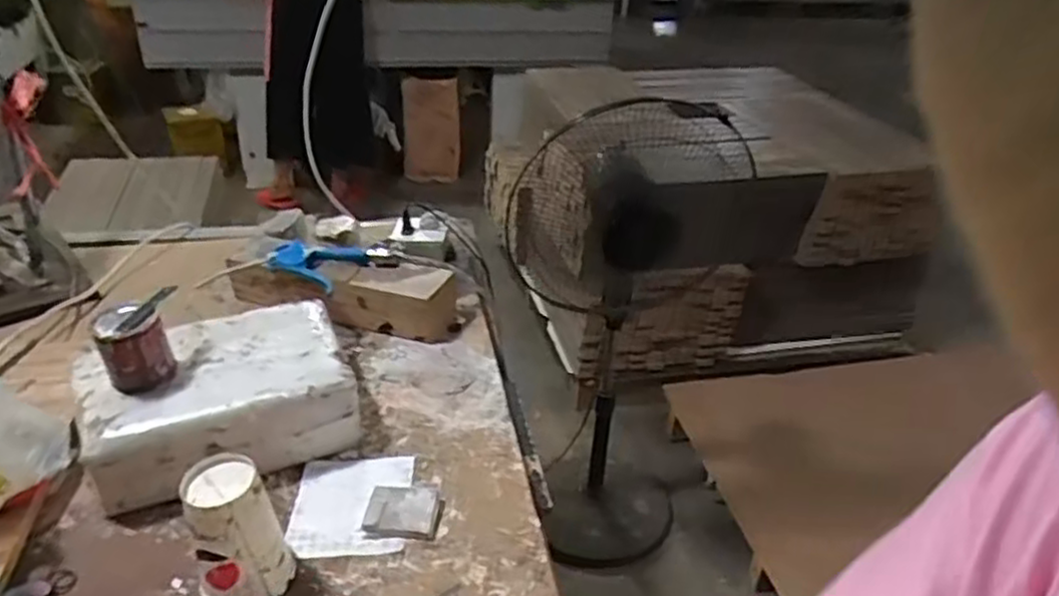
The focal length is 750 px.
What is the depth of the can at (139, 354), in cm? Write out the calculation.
Endpoints: (118, 305), (148, 391)
True span ≈ 9.5 cm
Span in the image = √((148 - 118)² + (391 - 305)²) = 91 px
Distance = focal length · true span / span in the image = 750 · 9.5 / 91 = 78.3 cm
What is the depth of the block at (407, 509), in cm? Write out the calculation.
Endpoints: (364, 512), (441, 512)
True span ≈ 7.7 cm
Span in the image = 441 - 364 = 77 px
Distance = focal length · true span / span in the image = 750 · 7.7 / 77 = 75.0 cm
